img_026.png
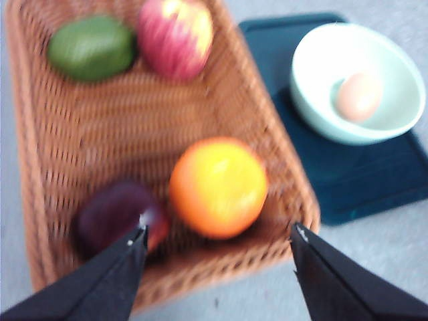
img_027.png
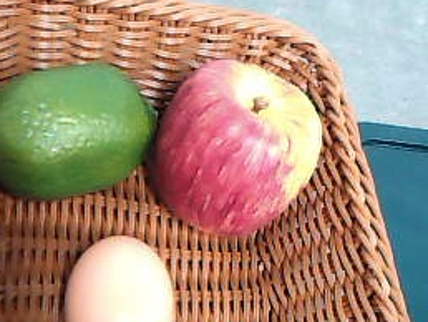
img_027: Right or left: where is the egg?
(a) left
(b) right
(a) left

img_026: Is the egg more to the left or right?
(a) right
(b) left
(a) right

